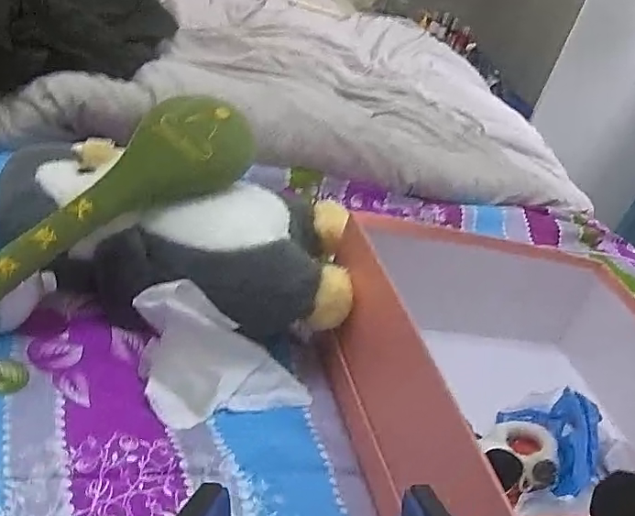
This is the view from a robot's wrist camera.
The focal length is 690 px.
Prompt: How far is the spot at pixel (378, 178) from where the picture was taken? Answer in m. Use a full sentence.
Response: Along the camera's viewing axis, the spot at pixel (378, 178) is 0.904 m out.

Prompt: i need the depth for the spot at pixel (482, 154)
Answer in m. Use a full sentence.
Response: The spot at pixel (482, 154) appears at a camera distance of 1.090 m.

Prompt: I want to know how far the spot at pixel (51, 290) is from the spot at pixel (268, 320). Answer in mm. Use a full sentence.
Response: The segment joining the spot at pixel (51, 290) and the spot at pixel (268, 320) has a length of 179 mm.

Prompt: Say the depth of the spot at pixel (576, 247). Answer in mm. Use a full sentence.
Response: The camera is separated from the spot at pixel (576, 247) by 1048 mm.

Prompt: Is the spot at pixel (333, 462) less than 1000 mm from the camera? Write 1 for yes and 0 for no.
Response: 1

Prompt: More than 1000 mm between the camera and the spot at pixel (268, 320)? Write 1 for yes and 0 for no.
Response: 0

